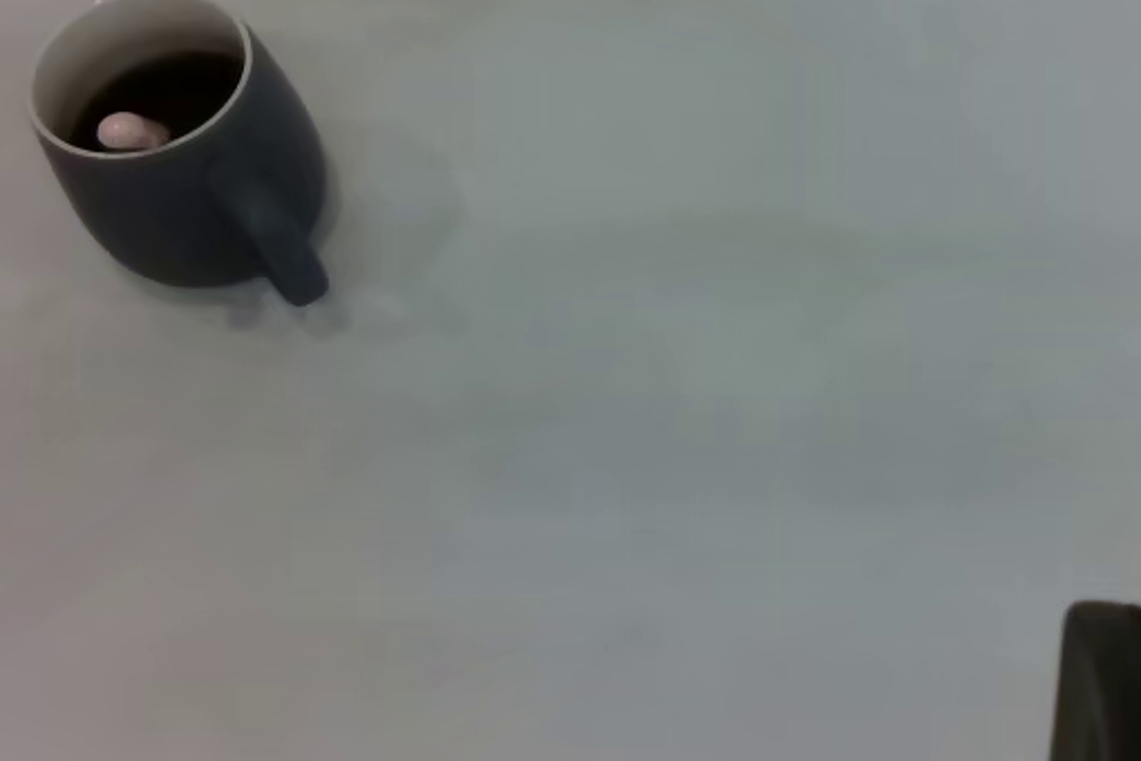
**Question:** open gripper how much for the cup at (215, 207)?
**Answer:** In reality, the cup at (215, 207) is 8.8 centimeters wide.

